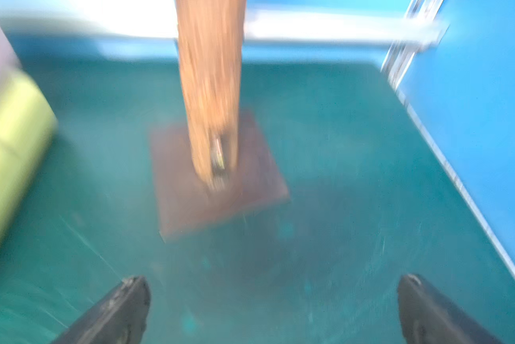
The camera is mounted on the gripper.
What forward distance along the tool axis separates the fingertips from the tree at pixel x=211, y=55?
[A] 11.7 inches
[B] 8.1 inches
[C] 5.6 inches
[C]
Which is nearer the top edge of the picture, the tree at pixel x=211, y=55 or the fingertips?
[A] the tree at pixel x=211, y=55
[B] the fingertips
[A]
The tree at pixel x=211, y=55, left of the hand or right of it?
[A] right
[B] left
[B]
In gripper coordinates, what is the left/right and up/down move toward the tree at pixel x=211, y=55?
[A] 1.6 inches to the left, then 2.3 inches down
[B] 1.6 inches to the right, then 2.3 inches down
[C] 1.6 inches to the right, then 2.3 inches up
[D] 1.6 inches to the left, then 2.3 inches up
[D]
